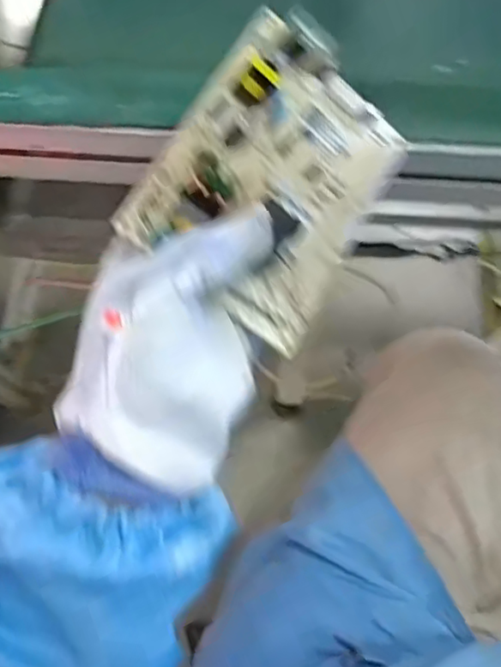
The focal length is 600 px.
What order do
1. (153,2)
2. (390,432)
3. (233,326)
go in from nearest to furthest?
(233,326), (390,432), (153,2)

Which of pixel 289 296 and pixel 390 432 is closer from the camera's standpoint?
pixel 289 296

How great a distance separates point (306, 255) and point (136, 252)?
84 mm

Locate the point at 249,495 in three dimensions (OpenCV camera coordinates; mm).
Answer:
(-3, 409, 1519)

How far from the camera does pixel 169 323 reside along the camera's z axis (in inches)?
8.87

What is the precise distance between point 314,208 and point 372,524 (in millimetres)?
292

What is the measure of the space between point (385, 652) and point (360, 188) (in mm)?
323

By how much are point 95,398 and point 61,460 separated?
0.096 ft

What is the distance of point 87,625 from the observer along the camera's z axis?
221mm

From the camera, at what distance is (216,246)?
242 mm

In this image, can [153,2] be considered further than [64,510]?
Yes

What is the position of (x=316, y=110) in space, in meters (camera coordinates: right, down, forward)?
(0.034, -0.113, 0.302)

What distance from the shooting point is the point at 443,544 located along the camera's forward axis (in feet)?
1.577

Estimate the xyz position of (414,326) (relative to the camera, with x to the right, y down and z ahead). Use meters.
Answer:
(0.410, -0.018, 1.490)

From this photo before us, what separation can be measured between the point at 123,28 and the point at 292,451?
1099mm

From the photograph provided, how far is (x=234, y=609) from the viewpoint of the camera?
0.516m

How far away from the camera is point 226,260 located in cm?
24.3

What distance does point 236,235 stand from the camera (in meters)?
0.247

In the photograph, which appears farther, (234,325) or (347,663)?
(347,663)

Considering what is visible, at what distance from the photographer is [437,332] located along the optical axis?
544 mm

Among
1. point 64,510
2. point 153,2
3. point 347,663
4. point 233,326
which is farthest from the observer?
point 153,2

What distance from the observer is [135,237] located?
0.849 ft

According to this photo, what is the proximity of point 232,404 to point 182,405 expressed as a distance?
27 millimetres
